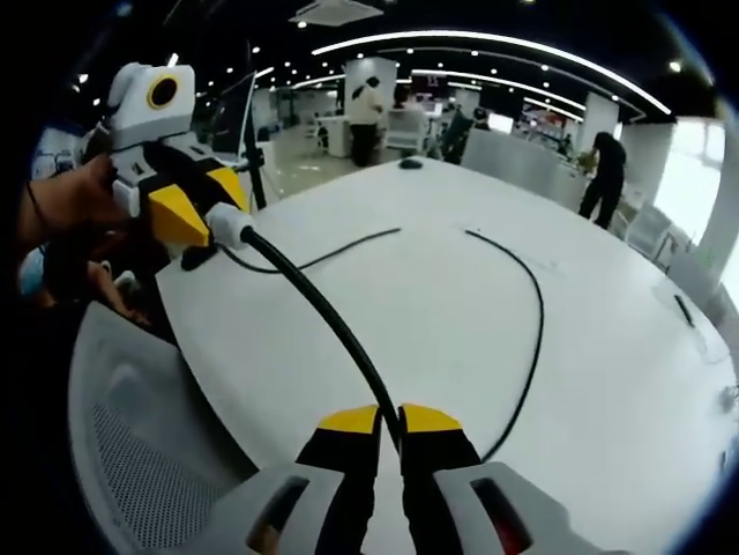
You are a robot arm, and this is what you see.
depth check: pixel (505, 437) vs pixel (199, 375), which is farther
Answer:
pixel (199, 375)
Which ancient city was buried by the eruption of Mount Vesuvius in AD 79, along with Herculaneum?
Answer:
Pompeii
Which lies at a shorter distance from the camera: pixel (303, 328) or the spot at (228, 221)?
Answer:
the spot at (228, 221)
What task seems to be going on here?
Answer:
Two grippers are handling a black cable above a table.
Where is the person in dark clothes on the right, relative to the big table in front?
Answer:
The person is standing beyond the far right side of the table.
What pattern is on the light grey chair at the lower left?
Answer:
Small holes, like a mesh
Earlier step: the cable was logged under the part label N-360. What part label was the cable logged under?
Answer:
N-360
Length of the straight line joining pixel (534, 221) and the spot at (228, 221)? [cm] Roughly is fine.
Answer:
79 centimetres
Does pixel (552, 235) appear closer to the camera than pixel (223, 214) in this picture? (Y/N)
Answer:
N
